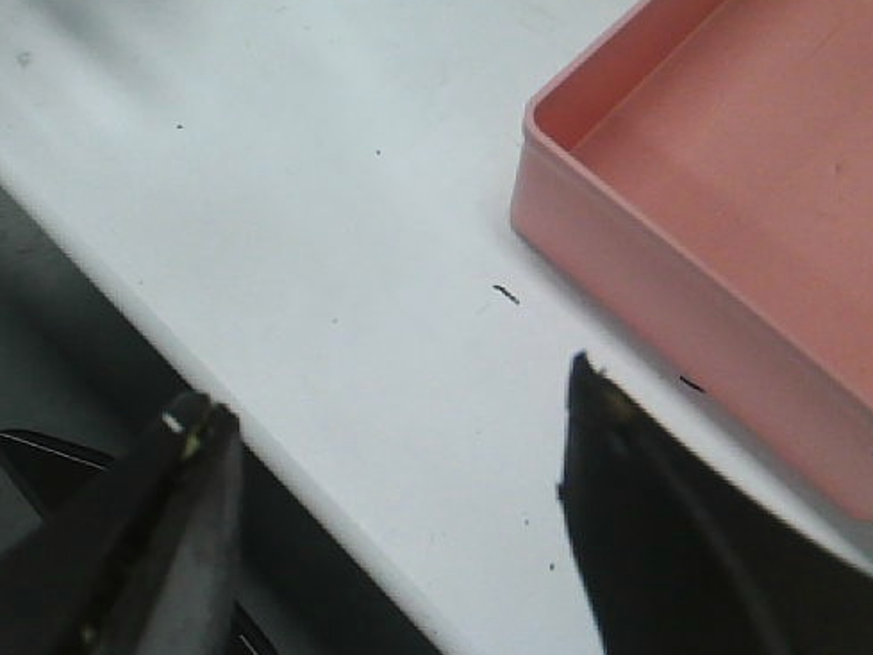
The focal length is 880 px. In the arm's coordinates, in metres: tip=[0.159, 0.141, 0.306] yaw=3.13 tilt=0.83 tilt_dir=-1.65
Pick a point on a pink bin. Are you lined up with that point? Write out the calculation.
Pink bin: pixel (739, 165)
Going straight down, the gripper lands at: (356, 600)
Offset right in the picture ≈ 0.206 m
Offset up in the picture ≈ 0.210 m
Picture right, in the arm's axes = (cos(yaw), sin(yaw)) = (cos(3.13), sin(3.13)) = (-1.000, 0.012)
Picture up, in the arm's axes = (-sin(yaw), cos(yaw)) = (-0.012, -1.000)
Move = offset right × picture right + offset up × picture up = 0.206 × (-1.000, 0.012) + 0.210 × (-0.012, -1.000) = (-0.209, -0.208) m
Target = tip + move = (0.159, 0.141) + (-0.209, -0.208) = (-0.050, -0.067) m
Distance to move = √((-0.209)² + (-0.208)²) = 0.295 m
Lined up (within 0.02 m)? 0.295 ≥ 0.02, so no
